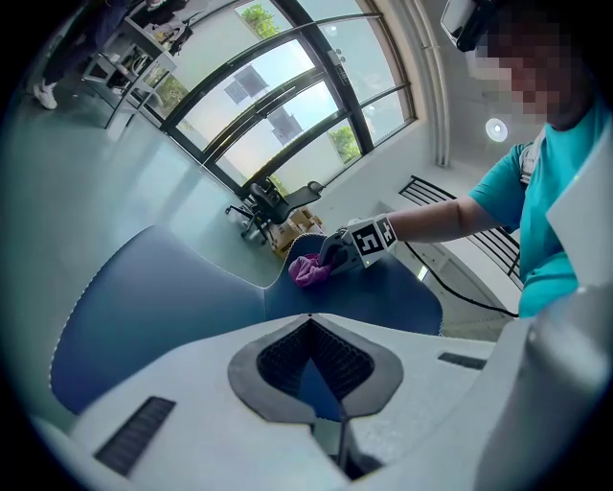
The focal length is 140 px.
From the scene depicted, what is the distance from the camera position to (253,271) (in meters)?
1.306

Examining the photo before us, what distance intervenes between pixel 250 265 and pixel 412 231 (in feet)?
4.408

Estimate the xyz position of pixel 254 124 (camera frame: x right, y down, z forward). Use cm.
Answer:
(-83.1, -179.4, 173.8)

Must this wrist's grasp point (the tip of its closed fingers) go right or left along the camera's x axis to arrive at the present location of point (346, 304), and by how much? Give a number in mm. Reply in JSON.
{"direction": "right", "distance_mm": 79}

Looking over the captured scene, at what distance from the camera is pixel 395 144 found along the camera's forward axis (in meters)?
2.556

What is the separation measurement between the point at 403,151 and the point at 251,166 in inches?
133.30

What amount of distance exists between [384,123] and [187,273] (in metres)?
4.064

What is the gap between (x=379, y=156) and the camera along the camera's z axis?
103.76 inches

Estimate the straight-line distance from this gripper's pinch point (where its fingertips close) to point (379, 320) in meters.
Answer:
0.244

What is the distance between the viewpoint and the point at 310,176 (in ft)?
8.854

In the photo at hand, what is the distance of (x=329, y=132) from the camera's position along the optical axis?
2284 millimetres

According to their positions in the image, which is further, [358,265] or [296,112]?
[296,112]

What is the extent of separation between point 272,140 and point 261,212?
126.7cm

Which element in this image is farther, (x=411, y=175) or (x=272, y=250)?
(x=411, y=175)

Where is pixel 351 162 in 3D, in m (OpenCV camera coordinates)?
(0.910, -1.732, 2.808)

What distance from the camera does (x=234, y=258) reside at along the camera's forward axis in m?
1.181

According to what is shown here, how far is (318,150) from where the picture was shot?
2.423 meters

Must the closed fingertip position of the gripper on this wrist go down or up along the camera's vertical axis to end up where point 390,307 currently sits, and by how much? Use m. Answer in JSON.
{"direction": "down", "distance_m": 0.088}

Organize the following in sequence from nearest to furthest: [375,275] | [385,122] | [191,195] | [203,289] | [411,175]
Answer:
[203,289] < [375,275] < [191,195] < [385,122] < [411,175]

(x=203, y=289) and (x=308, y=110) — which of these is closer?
(x=203, y=289)

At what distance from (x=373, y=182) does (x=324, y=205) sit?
4.238ft

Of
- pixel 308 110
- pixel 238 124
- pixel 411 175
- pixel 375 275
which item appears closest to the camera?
pixel 375 275

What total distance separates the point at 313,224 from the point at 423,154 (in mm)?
3748

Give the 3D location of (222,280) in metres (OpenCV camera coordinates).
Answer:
(-0.226, 0.097, 0.337)

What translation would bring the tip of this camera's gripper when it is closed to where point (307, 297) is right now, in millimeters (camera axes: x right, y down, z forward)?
(-12, 92, 262)

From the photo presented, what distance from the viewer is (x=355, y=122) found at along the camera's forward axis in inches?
88.04

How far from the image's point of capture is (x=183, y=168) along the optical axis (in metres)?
1.271
